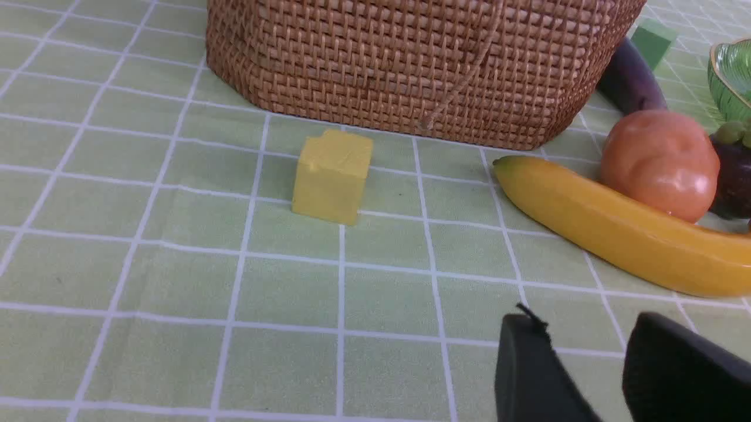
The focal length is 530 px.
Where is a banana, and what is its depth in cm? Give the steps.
Position in the image: (622, 234)
Edge pixels: (610, 263), (632, 200)
Size in the image = √((632 - 610)² + (263 - 200)²) = 67 px
Physical size ≈ 3.8 cm
Depth = focal length × physical size / size in the image = 530 × 3.8 / 67 = 30.1 cm
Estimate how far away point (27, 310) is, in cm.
20.6
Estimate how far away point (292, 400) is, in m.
0.209
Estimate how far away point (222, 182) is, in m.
0.287
